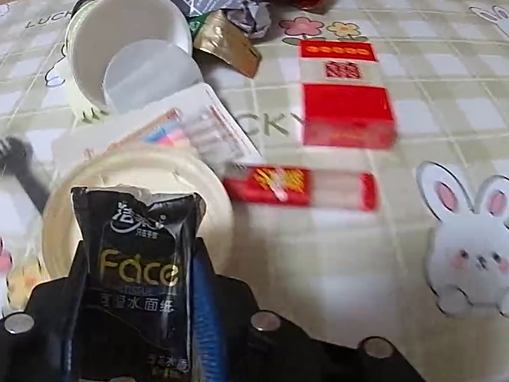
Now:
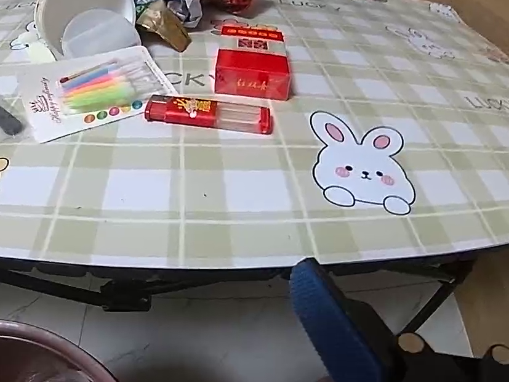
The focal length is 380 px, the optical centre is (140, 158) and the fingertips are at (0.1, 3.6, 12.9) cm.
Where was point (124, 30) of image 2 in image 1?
[178, 66]
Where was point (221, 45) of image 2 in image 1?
[304, 74]
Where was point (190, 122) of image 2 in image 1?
[278, 205]
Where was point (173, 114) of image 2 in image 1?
[255, 195]
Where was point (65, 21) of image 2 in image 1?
[104, 62]
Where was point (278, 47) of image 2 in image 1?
[373, 72]
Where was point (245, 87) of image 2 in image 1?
[340, 139]
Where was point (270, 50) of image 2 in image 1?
[365, 80]
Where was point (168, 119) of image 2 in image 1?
[250, 202]
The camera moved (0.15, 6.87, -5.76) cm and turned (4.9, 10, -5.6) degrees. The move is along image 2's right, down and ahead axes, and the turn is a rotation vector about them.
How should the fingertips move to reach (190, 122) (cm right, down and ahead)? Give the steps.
Match in image 1: (278, 205)
Lens distortion: small
Without the rotation = (278, 205) rotated by (-4.9, -10, 5.6) degrees = (202, 245)
Shift in y = 245 − 122 = 123 px
Pixels from centre = 245 − 158 = 87 px
Depth = (focal length × move down − pixels from centre × move ahead) ÷ shift = (380 × 6.87 − 87 × (-5.76)) ÷ 123 = (2610.6 − (-501.12)) ÷ 123 = 3111.72 ÷ 123 = 25.3 cm
Right of the camera = (x − centre x) × depth ÷ focal length = (190 − 140) × 25.3 ÷ 380 = 3.3 cm
Down from the camera = (y − centre y) × depth ÷ focal length = (122 − 158) × 25.3 ÷ 380 = -2.4 cm
From the fingertips = (right, down, depth) − fingertips = (3.3, -2.4, 25.3) − (0.1, 3.6, 12.9) = (3.2, -6.0, 12.4) cm
Between the fingers? no
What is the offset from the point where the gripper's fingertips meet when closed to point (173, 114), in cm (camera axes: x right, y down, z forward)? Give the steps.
Match in image 1: (255, 195)
Lens distortion: small
Without the rotation = (255, 195) rotated by (-4.9, -10, 5.6) degrees = (181, 234)
Shift in y = 234 − 114 = 120 px
Pixels from centre = 234 − 158 = 76 px
Depth = (focal length × move down − pixels from centre × move ahead) ÷ shift = (380 × 6.87 − 76 × (-5.76)) ÷ 120 = (2610.6 − (-437.76)) ÷ 120 = 3048.36 ÷ 120 = 25.4 cm
Right of the camera = (x − centre x) × depth ÷ focal length = (173 − 140) × 25.4 ÷ 380 = 2.2 cm
Down from the camera = (y − centre y) × depth ÷ focal length = (114 − 158) × 25.4 ÷ 380 = -2.9 cm
From the fingertips = (right, down, depth) − fingertips = (2.2, -2.9, 25.4) − (0.1, 3.6, 12.9) = (2.1, -6.5, 12.5) cm
Between the fingers? no
